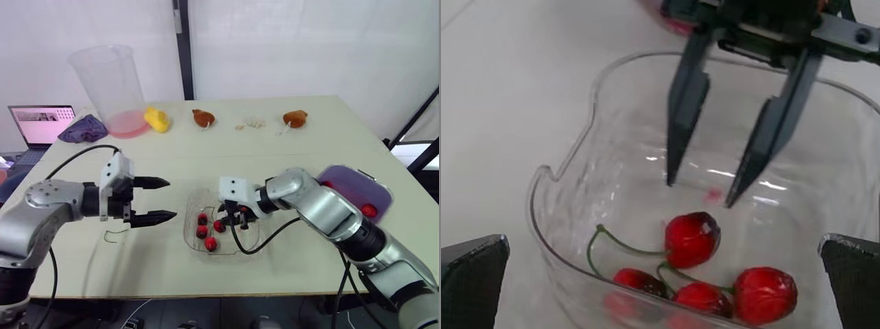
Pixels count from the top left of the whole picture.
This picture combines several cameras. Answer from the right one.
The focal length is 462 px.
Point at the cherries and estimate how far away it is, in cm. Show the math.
Pixel: (693, 238)
Opposite edges: (692, 213), (692, 267)
Size in pixels = 267 - 213 = 54 px
Real size ≈ 2.8 cm
Distance from the camera = focal length · real size / size in pixels = 462 · 2.8 / 54 = 24.0 cm
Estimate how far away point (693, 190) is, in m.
0.291
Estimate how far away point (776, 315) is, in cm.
22.0
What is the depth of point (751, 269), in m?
0.230
